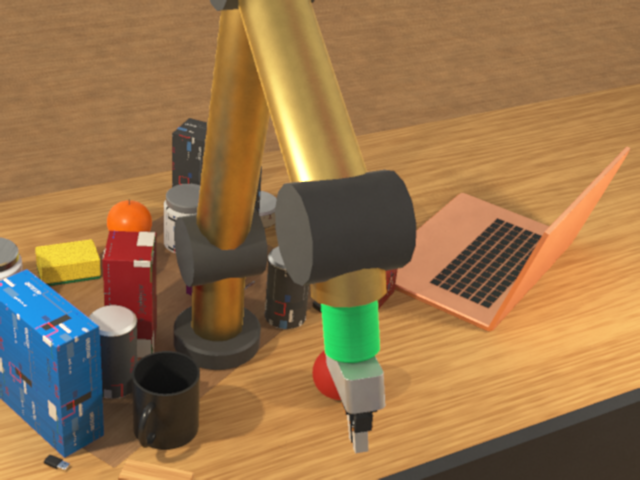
What's the distance from my viewpoint to the laptop @ (490, 254)? 6.1 feet
What's the distance from my viewpoint to the box @ (133, 281)? 4.9 feet
What's the distance from my viewpoint to the can @ (116, 349)? 4.7 feet
